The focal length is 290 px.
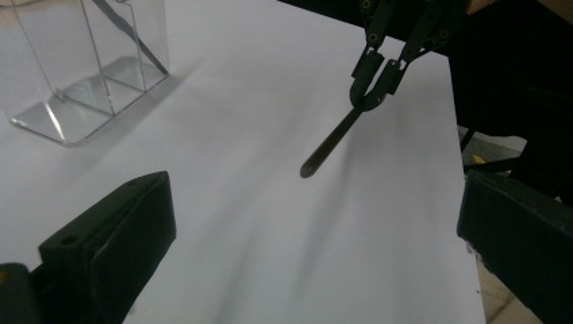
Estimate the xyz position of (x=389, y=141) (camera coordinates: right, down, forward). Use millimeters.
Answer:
(108, -22, 307)

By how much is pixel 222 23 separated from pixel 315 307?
14.90 inches

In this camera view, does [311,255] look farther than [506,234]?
Yes

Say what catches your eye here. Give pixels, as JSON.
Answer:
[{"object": "clear compartmented holder", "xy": [83, 74]}, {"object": "rod", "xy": [331, 143]}]

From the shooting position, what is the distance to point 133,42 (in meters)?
0.233

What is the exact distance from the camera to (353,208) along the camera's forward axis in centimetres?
23.6

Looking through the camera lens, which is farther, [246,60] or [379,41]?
[246,60]

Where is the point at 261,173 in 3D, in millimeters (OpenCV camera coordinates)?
(-21, 9, 242)

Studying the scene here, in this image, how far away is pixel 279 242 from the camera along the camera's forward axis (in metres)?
0.203

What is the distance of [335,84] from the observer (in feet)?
1.181

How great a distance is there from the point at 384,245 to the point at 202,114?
194mm

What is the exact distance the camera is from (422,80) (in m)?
0.418

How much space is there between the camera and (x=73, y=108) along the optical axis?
204 millimetres

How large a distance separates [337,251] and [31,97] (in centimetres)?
22.9

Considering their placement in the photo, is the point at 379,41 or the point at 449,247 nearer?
the point at 379,41

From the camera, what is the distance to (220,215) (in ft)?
0.682

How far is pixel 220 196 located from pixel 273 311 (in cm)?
8.8

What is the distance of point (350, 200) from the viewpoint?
241mm
